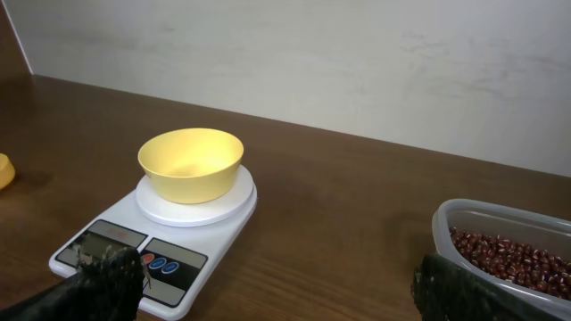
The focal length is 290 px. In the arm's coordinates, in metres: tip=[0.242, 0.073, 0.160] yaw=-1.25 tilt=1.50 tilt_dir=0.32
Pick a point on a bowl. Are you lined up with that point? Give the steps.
Bowl: pixel (191, 157)
Where the gripper would land if it went straight down: below the picture
Error right in the picture: about -0.121 m
Error up in the picture: about 0.279 m
Picture right, in the arm's axes = (cos(yaw), sin(yaw)) = (cos(-1.25), sin(-1.25)) = (0.315, -0.949)
Picture up, in the arm's axes = (-sin(yaw), cos(yaw)) = (0.949, 0.315)
Move = error right * picture right + error up * picture up = -0.121 * (0.315, -0.949) + 0.279 * (0.949, 0.315) = (0.227, 0.203) m
Target = tip + move = (0.242, 0.073) + (0.227, 0.203) = (0.469, 0.276) m
Length of the move = sqrt(0.227^2 + 0.203^2) = 0.305 m
Lined up (within 0.02 m)? 0.305 >= 0.02, so no
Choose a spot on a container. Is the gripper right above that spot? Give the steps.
Container: pixel (533, 228)
Where the gripper would land if it went straight down: below the picture
Error right in the picture: about 0.257 m
Error up in the picture: about 0.154 m
Picture right, in the arm's axes = (cos(yaw), sin(yaw)) = (cos(-1.25), sin(-1.25)) = (0.315, -0.949)
Picture up, in the arm's axes = (-sin(yaw), cos(yaw)) = (0.949, 0.315)
Move = error right * picture right + error up * picture up = 0.257 * (0.315, -0.949) + 0.154 * (0.949, 0.315) = (0.227, -0.195) m
Target = tip + move = (0.242, 0.073) + (0.227, -0.195) = (0.469, -0.122) m
Length of the move = sqrt(0.227^2 + (-0.195)^2) = 0.299 m
Lined up (within 0.02 m)? 0.299 >= 0.02, so no
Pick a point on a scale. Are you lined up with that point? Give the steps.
Scale: pixel (181, 234)
Where the gripper would land if it went straight down: below the picture
Error right in the picture: about -0.101 m
Error up in the picture: about 0.163 m
Picture right, in the arm's axes = (cos(yaw), sin(yaw)) = (cos(-1.25), sin(-1.25)) = (0.315, -0.949)
Picture up, in the arm's axes = (-sin(yaw), cos(yaw)) = (0.949, 0.315)
Move = error right * picture right + error up * picture up = -0.101 * (0.315, -0.949) + 0.163 * (0.949, 0.315) = (0.123, 0.147) m
Target = tip + move = (0.242, 0.073) + (0.123, 0.147) = (0.365, 0.220) m
Length of the move = sqrt(0.123^2 + 0.147^2) = 0.192 m
Lined up (within 0.02 m)? 0.192 >= 0.02, so no
